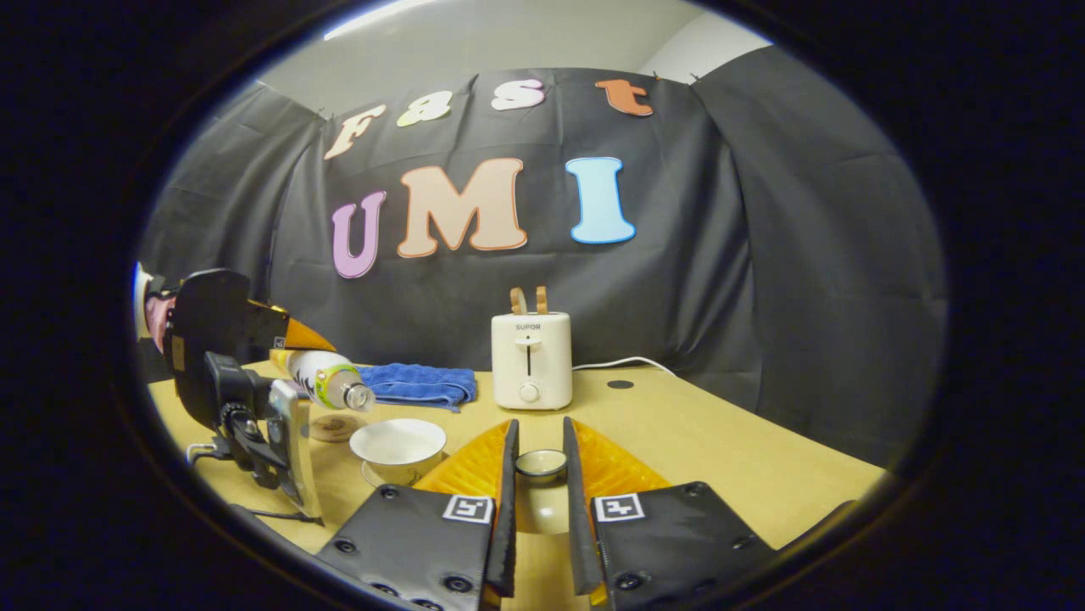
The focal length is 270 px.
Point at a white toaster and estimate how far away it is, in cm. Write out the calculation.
Pixel: (531, 360)
Edge pixels: (492, 361), (570, 361)
Size in pixels = 570 − 492 = 78 px
Real size ≈ 13.0 cm
Depth = focal length × real size / size in pixels = 270 × 13.0 / 78 = 45.0 cm
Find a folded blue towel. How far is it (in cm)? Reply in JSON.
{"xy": [420, 383], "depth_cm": 47.5}
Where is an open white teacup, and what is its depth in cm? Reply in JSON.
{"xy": [399, 442], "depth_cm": 20.1}
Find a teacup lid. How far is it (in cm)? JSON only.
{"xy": [542, 465], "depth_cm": 11.0}
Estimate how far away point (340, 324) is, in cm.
77.8
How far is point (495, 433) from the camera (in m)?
0.123
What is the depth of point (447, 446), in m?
0.298
